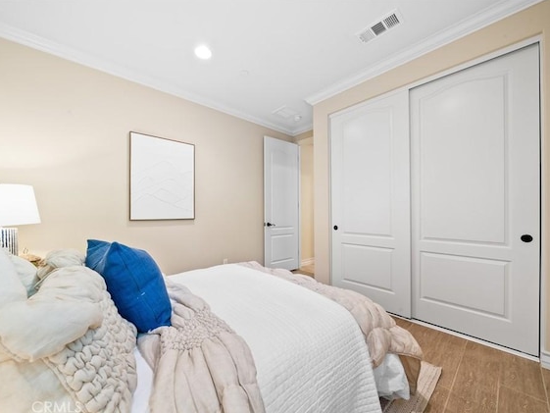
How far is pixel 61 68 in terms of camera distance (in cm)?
215

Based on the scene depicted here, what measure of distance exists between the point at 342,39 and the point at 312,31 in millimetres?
306

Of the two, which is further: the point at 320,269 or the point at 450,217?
the point at 320,269

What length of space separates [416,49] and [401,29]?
0.33 meters

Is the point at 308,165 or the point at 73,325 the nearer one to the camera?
the point at 73,325

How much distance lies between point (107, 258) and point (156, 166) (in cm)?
199

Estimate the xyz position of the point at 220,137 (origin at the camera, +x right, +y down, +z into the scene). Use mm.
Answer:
(-781, -972, 3379)

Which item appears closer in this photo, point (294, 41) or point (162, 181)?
point (294, 41)

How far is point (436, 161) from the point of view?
2262 millimetres

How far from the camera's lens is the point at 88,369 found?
608 millimetres

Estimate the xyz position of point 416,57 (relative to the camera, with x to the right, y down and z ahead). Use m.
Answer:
(1.36, -1.44, 2.35)

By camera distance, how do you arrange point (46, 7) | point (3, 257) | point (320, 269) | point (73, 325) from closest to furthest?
point (73, 325), point (3, 257), point (46, 7), point (320, 269)

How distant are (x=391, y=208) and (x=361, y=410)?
192cm

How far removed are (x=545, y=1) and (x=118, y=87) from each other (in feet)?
11.9

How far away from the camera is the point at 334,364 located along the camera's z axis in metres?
1.00

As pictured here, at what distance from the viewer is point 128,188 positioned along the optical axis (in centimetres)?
256

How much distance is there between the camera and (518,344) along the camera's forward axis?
1.87 metres

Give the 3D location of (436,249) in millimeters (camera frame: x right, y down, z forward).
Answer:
(1507, 402, 2271)

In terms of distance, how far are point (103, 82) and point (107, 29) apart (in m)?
0.60

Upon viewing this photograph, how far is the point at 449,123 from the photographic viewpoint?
7.20 ft

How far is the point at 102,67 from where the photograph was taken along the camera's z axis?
235 centimetres

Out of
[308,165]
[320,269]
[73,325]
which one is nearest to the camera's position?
[73,325]

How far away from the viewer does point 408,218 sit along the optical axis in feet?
7.95
